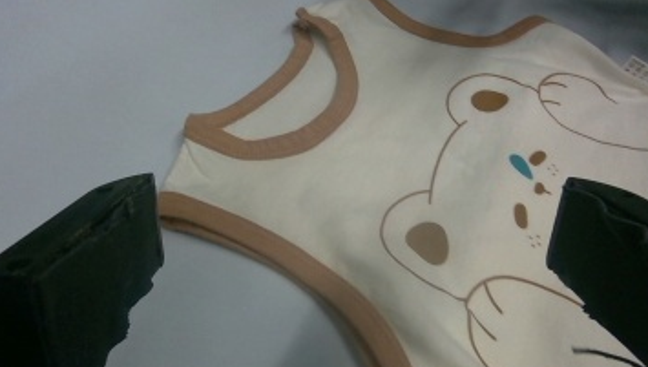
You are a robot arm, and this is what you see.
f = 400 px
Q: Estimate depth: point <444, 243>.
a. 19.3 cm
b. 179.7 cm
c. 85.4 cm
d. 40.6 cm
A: a.
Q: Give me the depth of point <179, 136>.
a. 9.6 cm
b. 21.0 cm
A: b.
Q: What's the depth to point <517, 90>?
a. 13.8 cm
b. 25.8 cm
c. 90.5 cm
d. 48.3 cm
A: b.
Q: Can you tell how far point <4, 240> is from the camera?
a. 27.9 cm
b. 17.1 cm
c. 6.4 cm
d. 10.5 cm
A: b.
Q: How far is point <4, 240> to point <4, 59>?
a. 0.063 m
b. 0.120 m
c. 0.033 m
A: b.
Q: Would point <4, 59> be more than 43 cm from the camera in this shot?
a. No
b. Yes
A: a.
